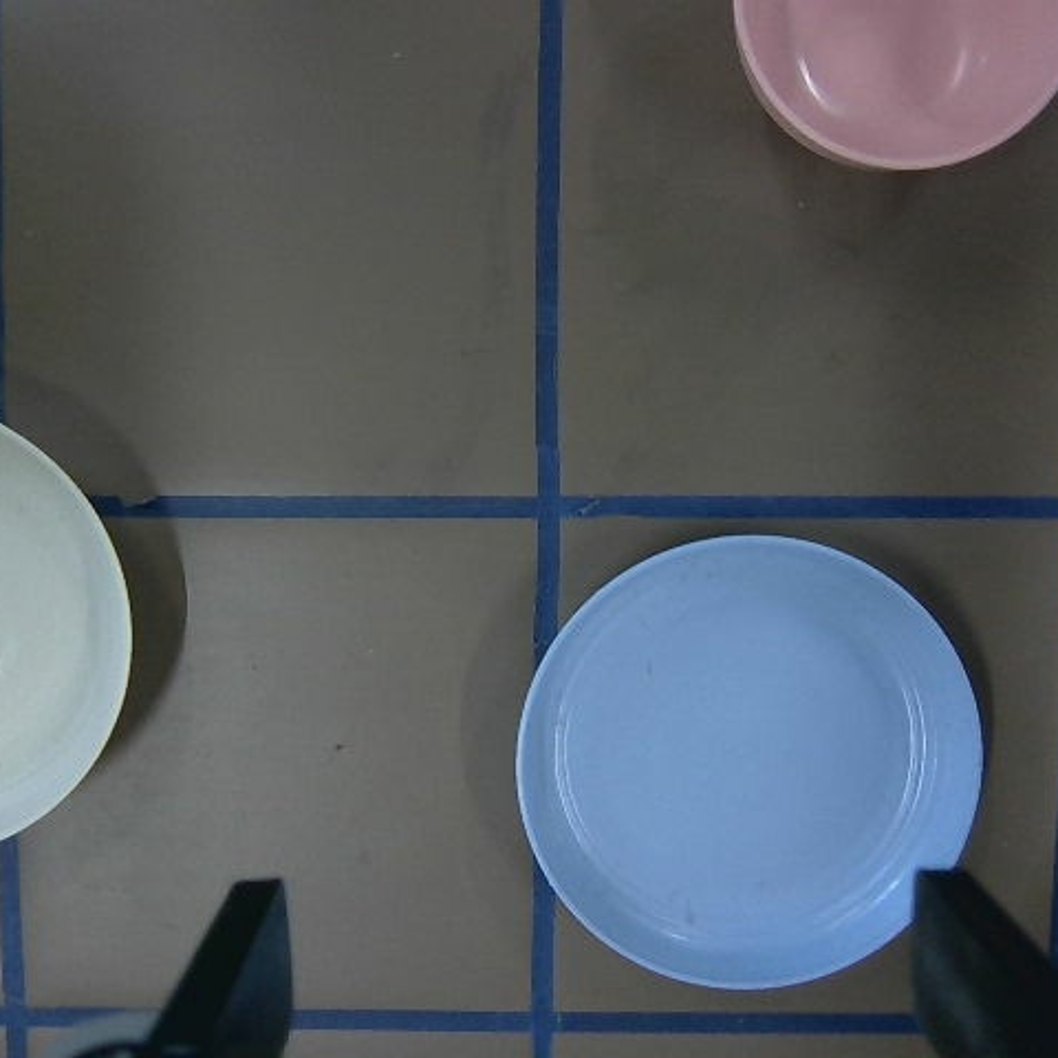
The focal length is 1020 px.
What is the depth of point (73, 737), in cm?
45.1
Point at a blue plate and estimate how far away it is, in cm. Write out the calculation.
Pixel: (750, 750)
Opposite edges: (604, 942), (889, 580)
Size in the image = √((889 − 604)² + (942 − 580)²) = 461 px
Actual size ≈ 20.4 cm
Depth = focal length × actual size / size in the image = 1020 × 20.4 / 461 = 45.1 cm
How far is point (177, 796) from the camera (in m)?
0.469
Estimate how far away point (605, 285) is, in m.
0.451
